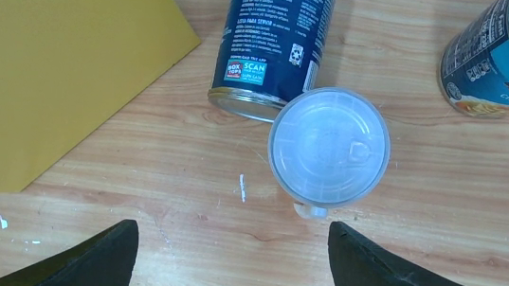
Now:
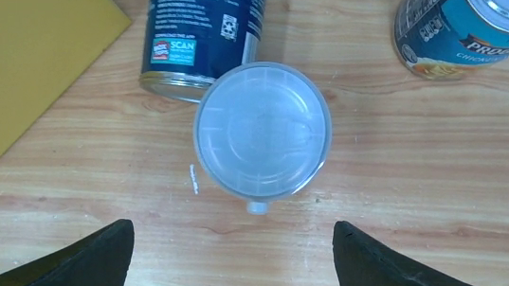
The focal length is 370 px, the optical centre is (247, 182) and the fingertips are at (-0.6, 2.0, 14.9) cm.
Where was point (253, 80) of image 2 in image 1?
[325, 102]
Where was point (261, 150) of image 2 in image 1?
[327, 163]
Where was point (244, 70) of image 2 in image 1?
[317, 93]
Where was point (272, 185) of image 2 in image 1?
[333, 193]
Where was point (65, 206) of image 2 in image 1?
[121, 202]
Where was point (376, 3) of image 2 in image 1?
[425, 43]
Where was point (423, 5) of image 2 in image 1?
[472, 49]
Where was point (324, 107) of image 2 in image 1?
[385, 130]
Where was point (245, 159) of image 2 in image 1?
[311, 170]
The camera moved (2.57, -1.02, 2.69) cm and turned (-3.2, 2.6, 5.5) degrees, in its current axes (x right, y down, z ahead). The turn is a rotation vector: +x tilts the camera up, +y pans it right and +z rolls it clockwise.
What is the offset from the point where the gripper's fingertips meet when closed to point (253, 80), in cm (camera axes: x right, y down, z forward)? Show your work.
In image 1: (325, 102)
Lens distortion: small
Corrected for the turn = (325, 102) rotated by (3.2, -2.6, -5.5) degrees = (300, 74)
Shift in x = 300 − 253 = 47 px
Pixels from centre = 300 − 247 = 53 px
Depth = (focal length × move right − pixels from centre × move ahead) / shift = (370 × 2.57 − 53 × 2.69) / 47 = (950.9 − 142.57) / 47 = 808.33 / 47 = 17.2 cm
Right of the camera = (x − centre x) × depth / focal length = (253 − 247) × 17.2 / 370 = 0.3 cm
Down from the camera = (y − centre y) × depth / focal length = (80 − 182) × 17.2 / 370 = -4.7 cm
Offset = (right, down, depth) − fingertips = (0.3, -4.7, 17.2) − (-0.6, 2.0, 14.9) = (0.9, -6.7, 2.3) cm
Between the fingers? no
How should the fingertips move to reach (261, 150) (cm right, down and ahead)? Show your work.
In image 1: (327, 163)
Lens distortion: small
Corrected for the turn = (327, 163) rotated by (3.2, -2.6, -5.5) degrees = (307, 136)
Shift in x = 307 − 261 = 46 px
Pixels from centre = 307 − 247 = 60 px
Depth = (focal length × move right − pixels from centre × move ahead) / shift = (370 × 2.57 − 60 × 2.69) / 46 = (950.9 − 161.4) / 46 = 789.5 / 46 = 17.2 cm
Right of the camera = (x − centre x) × depth / focal length = (261 − 247) × 17.2 / 370 = 0.7 cm
Down from the camera = (y − centre y) × depth / focal length = (150 − 182) × 17.2 / 370 = -1.5 cm
Offset = (right, down, depth) − fingertips = (0.7, -1.5, 17.2) − (-0.6, 2.0, 14.9) = (1.3, -3.5, 2.3) cm
Between the fingers? no
